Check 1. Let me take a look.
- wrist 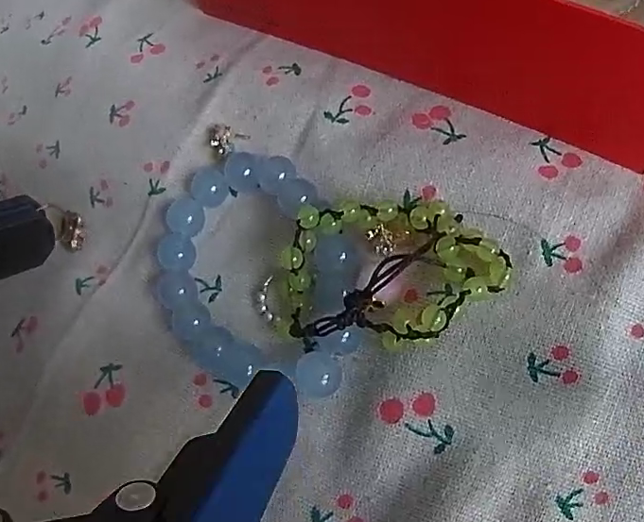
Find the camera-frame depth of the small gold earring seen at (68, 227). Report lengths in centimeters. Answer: about 18.2 centimetres
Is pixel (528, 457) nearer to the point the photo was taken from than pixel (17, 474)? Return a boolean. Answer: true
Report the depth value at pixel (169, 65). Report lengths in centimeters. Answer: about 20.3 centimetres
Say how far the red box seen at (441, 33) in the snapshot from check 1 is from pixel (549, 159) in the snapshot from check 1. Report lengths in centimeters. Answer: about 4.6 centimetres
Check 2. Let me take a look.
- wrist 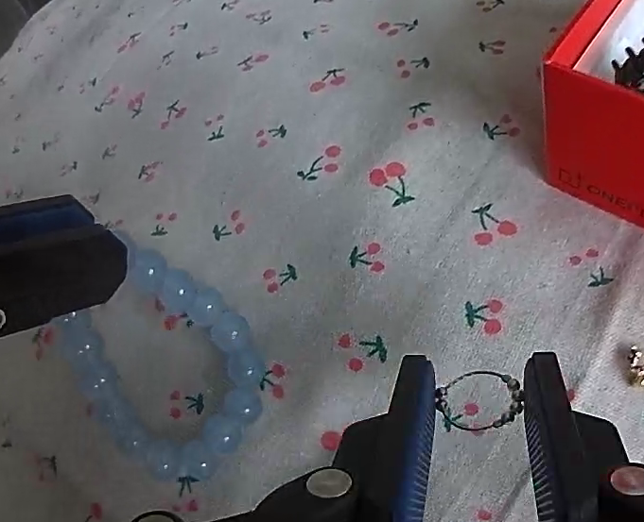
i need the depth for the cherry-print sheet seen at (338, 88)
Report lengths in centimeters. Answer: about 22.4 centimetres
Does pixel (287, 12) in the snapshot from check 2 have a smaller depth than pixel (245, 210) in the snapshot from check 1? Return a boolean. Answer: false
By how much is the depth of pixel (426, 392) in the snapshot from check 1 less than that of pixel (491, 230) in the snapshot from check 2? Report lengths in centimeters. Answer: 3.7 centimetres
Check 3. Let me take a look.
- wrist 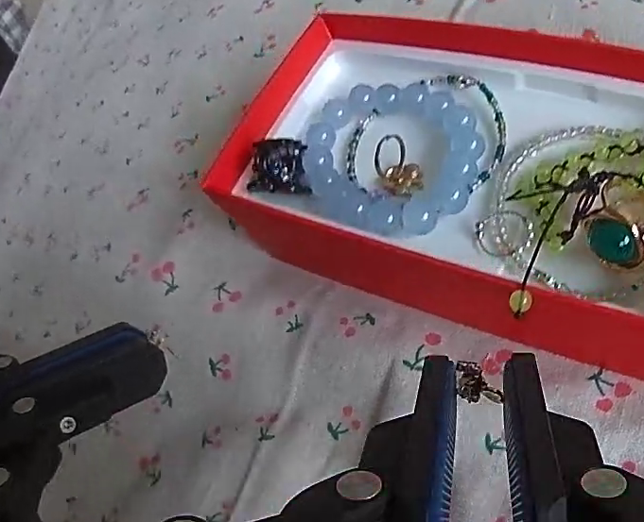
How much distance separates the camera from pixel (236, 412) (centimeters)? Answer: about 22.1 centimetres
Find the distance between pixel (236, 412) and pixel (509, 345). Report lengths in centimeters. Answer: about 10.7 centimetres
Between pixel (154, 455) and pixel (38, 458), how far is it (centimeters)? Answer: about 10.7 centimetres
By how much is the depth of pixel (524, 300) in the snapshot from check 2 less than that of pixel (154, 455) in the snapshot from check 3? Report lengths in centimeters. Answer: 7.1 centimetres
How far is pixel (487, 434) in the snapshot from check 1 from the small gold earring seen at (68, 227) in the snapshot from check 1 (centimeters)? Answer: about 14.3 centimetres
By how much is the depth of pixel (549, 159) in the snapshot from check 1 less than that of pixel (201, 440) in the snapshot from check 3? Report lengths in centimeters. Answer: 7.3 centimetres
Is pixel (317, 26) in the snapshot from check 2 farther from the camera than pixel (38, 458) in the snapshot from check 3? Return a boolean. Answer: true
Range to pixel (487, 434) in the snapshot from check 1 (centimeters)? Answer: about 12.7 centimetres
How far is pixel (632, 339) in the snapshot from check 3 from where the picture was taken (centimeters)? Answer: about 13.6 centimetres
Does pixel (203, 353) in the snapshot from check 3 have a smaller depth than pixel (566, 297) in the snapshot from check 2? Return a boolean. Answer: false
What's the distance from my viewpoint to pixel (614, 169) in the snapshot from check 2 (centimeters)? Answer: about 14.6 centimetres
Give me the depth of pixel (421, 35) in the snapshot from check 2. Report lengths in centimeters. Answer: about 22.7 centimetres
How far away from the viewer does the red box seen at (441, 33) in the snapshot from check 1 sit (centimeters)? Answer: about 13.9 centimetres
